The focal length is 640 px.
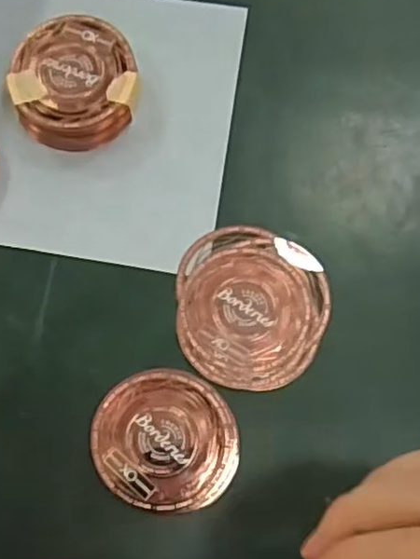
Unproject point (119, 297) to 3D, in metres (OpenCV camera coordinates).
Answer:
(-0.043, 0.009, 0.300)

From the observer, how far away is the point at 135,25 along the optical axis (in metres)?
0.352

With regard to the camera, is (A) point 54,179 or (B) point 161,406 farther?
(A) point 54,179

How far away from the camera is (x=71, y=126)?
31.0cm

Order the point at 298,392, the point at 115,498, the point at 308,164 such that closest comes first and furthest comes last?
1. the point at 115,498
2. the point at 298,392
3. the point at 308,164

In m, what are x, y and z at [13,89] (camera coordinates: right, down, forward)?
(-0.095, -0.091, 0.314)

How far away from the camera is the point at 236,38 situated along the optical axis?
35.5 centimetres

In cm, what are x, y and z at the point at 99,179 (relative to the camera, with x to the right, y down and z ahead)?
(-5.5, -4.9, 32.1)

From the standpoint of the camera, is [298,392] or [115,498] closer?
[115,498]

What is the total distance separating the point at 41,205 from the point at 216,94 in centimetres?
10.7

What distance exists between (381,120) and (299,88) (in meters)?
0.045

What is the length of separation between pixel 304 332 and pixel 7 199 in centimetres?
15.6

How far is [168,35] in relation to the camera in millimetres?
351

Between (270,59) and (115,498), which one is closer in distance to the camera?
(115,498)

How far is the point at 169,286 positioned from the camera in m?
0.305

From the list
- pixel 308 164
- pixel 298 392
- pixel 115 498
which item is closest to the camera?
pixel 115 498

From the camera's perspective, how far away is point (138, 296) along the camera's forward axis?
0.988 ft

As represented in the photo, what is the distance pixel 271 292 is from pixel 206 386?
5.5 centimetres

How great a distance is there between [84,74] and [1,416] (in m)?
0.168

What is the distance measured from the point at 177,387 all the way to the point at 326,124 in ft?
0.509

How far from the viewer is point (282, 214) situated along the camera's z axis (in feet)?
1.061

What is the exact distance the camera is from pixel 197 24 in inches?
14.02

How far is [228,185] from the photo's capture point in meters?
0.327
